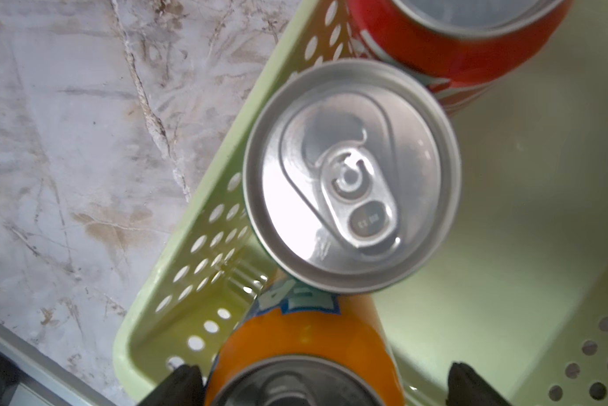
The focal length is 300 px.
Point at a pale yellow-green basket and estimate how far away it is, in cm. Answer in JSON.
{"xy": [591, 269], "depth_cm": 17.8}
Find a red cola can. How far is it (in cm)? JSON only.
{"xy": [453, 12], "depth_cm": 7.2}
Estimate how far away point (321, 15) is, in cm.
11.2
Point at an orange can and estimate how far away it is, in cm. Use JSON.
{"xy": [303, 390], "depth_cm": 7.6}
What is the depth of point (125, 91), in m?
0.20
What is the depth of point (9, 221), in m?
0.21
